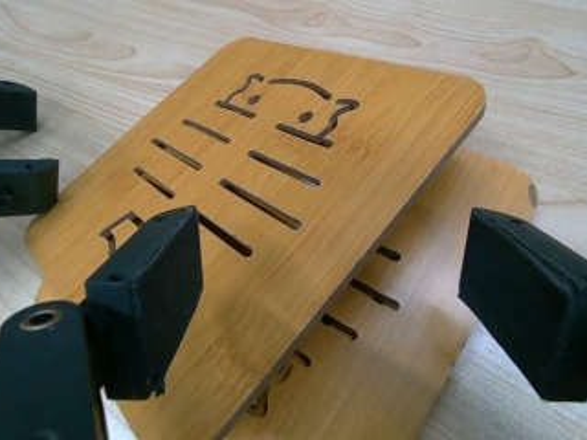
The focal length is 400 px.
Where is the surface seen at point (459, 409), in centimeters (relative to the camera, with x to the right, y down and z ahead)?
(4.9, 5.6, 11.6)

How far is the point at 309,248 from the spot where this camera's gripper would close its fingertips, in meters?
0.009

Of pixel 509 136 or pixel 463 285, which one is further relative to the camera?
pixel 509 136

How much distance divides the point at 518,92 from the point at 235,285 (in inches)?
5.77

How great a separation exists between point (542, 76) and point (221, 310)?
0.167m

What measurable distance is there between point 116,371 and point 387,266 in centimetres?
8.9

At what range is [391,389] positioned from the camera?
112 millimetres

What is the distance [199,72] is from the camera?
192mm

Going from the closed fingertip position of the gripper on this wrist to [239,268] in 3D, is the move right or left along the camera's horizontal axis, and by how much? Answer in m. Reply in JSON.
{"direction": "left", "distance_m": 0.025}

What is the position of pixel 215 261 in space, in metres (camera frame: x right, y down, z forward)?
(-0.022, 0.012, 0.114)

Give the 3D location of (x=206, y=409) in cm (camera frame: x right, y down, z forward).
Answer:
(-1.9, 4.1, 8.5)

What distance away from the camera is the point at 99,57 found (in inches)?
9.19

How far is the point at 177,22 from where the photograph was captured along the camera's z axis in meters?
0.236

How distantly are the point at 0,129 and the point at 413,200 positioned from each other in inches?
8.25

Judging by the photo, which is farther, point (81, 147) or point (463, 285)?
point (81, 147)

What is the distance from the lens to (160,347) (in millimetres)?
73

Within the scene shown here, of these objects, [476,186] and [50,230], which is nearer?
[476,186]

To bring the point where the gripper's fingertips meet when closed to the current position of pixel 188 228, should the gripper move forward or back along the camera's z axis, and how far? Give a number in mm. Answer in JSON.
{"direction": "back", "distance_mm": 26}

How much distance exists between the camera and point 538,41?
0.180 metres

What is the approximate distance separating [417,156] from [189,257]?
2.98 inches

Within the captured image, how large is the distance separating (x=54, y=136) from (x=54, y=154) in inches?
0.51

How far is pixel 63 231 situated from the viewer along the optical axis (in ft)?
0.523

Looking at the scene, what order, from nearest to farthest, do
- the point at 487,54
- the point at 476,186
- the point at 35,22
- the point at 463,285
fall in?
1. the point at 463,285
2. the point at 476,186
3. the point at 487,54
4. the point at 35,22

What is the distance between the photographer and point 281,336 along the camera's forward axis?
9.0cm

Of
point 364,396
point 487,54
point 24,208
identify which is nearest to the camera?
point 364,396

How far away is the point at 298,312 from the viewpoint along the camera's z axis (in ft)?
0.309

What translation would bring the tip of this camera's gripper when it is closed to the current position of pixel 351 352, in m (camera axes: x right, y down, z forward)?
(0.007, 0.033, 0.007)
